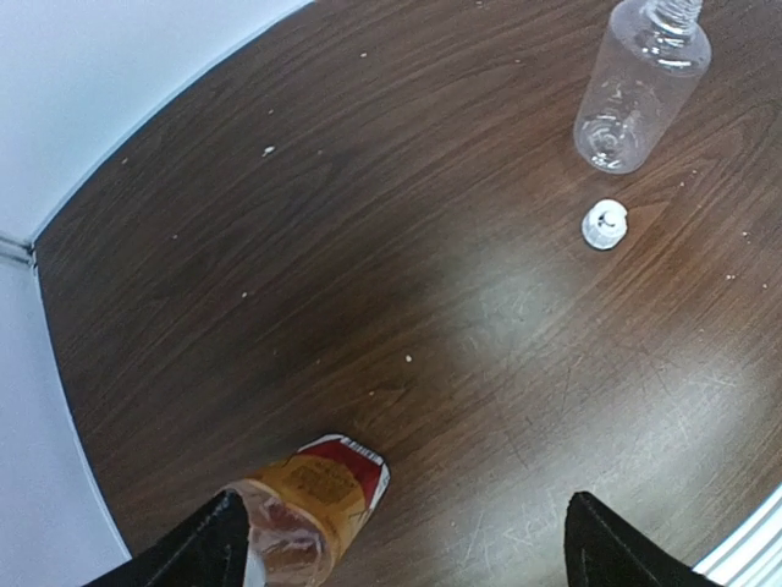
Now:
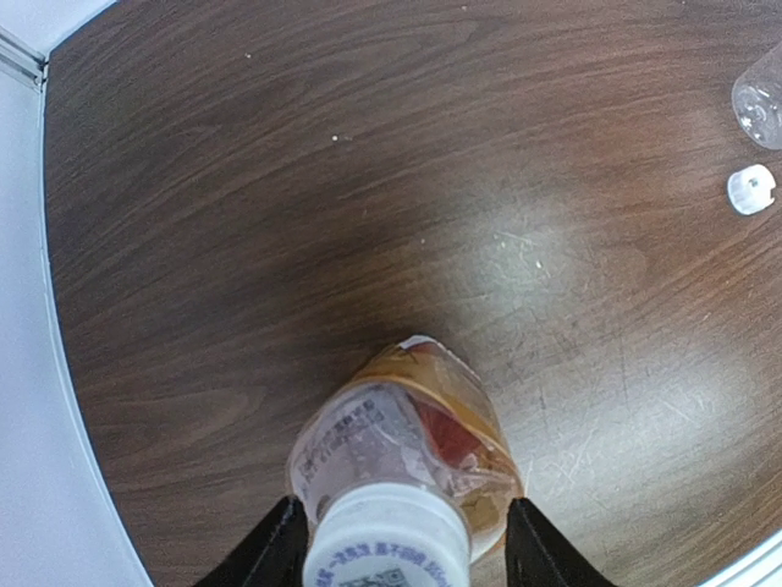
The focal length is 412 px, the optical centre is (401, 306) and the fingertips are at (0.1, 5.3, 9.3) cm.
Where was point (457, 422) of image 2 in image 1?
[284, 508]
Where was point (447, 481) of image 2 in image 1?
[266, 540]
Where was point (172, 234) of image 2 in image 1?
[153, 385]
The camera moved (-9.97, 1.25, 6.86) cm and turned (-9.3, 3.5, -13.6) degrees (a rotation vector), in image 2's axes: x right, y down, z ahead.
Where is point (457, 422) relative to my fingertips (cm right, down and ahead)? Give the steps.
Match in image 1: (284, 508)
Lens distortion: too large to triangulate
Depth ≈ 10.9 cm
Right of the camera = (x - centre x) · depth / focal length = (457 - 401) · 10.9 / 412 = 1.5 cm
Down from the camera = (y - centre y) · depth / focal length = (422 - 306) · 10.9 / 412 = 3.1 cm
Offset = (right, down, depth) - fingertips = (1.5, 3.1, 10.9) - (0.1, 5.3, 9.3) = (1.4, -2.2, 1.6) cm
Between the fingers? no
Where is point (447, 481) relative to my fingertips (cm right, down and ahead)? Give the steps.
Match in image 1: (266, 540)
Lens distortion: too large to triangulate
Depth ≈ 9.3 cm
Right of the camera ≈ 1.1 cm
Down from the camera ≈ 4.2 cm
Offset = (right, down, depth) - fingertips = (1.1, 4.2, 9.3) - (0.1, 5.3, 9.3) = (1.0, -1.1, 0.0) cm
Between the fingers? yes
